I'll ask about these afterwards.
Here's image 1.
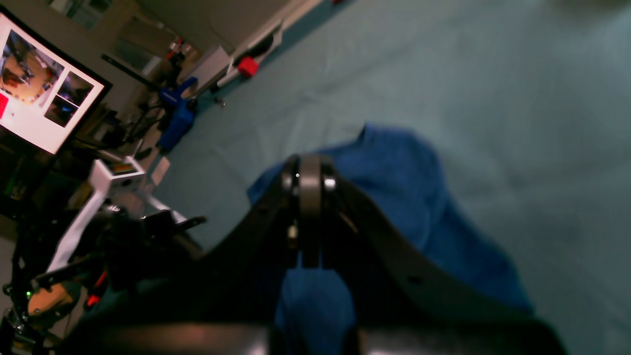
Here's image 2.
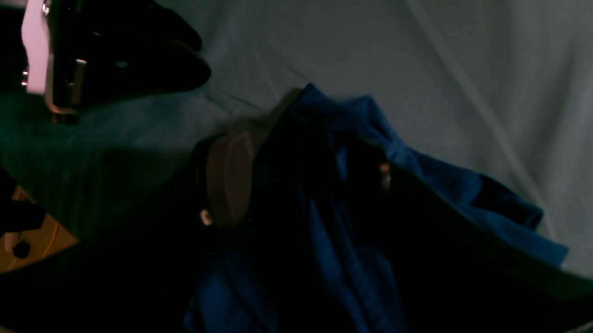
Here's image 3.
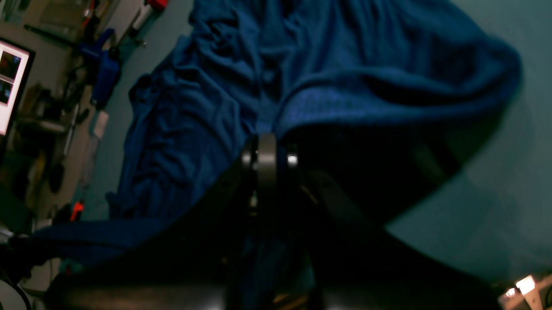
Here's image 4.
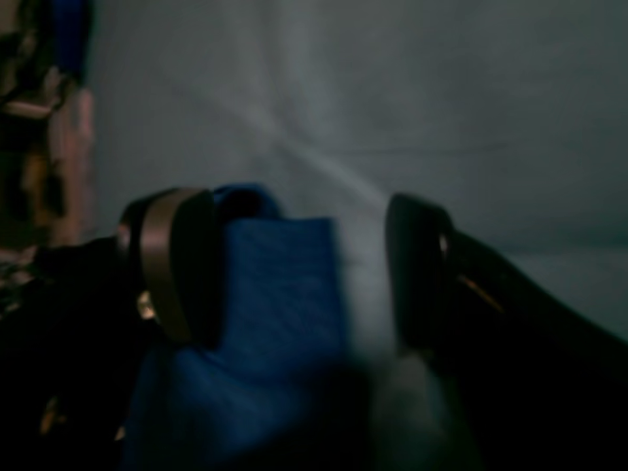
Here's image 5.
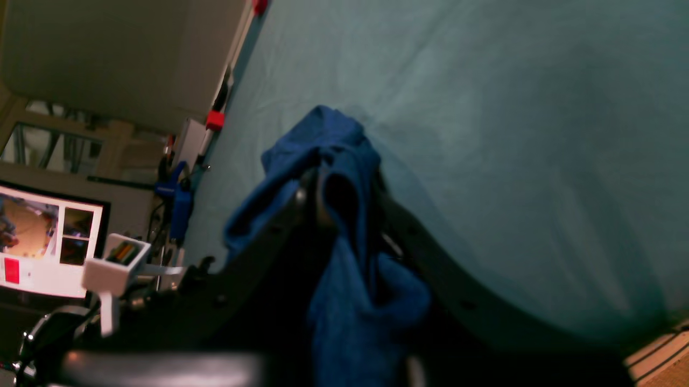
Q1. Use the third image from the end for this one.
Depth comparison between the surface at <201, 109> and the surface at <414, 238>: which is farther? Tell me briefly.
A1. The surface at <201, 109> is further.

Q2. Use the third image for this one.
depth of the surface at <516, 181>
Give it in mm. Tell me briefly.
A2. The camera is 122mm from the surface at <516, 181>.

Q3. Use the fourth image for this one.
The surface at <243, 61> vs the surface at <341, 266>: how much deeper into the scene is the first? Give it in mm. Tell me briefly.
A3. Just about 51mm.

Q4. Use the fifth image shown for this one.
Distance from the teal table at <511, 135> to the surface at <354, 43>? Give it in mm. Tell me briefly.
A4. I'd say 171mm.

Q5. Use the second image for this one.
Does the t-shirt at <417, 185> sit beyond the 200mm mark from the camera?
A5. No.

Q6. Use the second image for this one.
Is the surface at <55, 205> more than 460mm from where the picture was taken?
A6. No.

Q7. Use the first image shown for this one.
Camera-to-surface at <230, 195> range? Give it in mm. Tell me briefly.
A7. The surface at <230, 195> sits about 424mm away.

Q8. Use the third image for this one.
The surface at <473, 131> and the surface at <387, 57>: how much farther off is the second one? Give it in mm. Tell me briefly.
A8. by 44mm

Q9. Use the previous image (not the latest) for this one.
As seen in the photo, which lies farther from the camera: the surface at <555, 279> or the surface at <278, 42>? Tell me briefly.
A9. The surface at <278, 42> is farther.

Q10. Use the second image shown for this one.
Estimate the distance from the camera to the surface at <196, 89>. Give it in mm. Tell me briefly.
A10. The surface at <196, 89> sits about 223mm away.

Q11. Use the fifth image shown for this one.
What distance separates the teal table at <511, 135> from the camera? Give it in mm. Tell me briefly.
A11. About 135mm.

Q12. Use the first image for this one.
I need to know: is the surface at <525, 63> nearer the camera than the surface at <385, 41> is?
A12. Yes.

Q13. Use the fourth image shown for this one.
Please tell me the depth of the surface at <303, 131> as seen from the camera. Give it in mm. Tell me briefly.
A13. 155mm from the camera.

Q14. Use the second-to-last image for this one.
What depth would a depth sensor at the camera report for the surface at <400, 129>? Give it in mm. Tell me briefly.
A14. It's roughly 120mm from the lens.

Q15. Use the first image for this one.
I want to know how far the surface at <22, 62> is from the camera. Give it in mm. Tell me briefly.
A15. 682mm or so.

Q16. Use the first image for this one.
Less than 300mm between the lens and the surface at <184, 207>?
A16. No.

